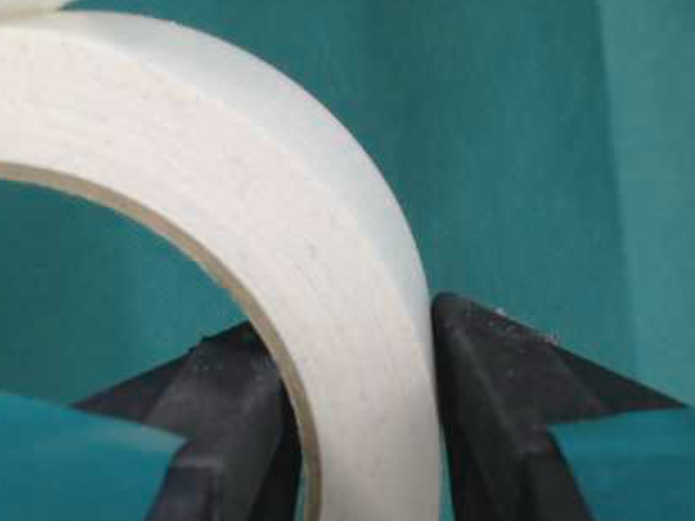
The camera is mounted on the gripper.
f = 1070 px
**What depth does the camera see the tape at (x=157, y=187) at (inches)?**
~4.5 in

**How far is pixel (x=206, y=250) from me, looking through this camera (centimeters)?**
~11.6 cm

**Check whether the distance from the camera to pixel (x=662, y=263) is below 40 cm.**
yes

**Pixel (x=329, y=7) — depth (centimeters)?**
~25.3 cm

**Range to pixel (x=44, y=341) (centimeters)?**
~25.7 cm

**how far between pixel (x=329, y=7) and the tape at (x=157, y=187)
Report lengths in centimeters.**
~14.9 cm

